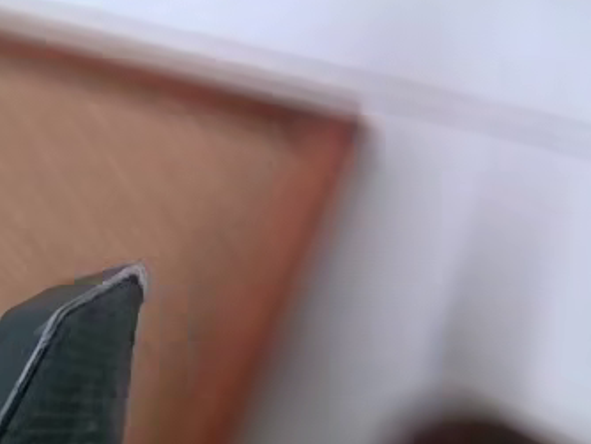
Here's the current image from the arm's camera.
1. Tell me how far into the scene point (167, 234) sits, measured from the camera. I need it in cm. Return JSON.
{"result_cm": 21.5}
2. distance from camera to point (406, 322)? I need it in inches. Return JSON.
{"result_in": 7.9}
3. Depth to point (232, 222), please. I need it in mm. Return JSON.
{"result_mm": 215}
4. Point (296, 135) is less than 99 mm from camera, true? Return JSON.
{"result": false}
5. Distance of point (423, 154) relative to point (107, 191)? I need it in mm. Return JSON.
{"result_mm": 107}
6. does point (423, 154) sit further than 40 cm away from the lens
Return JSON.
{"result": false}
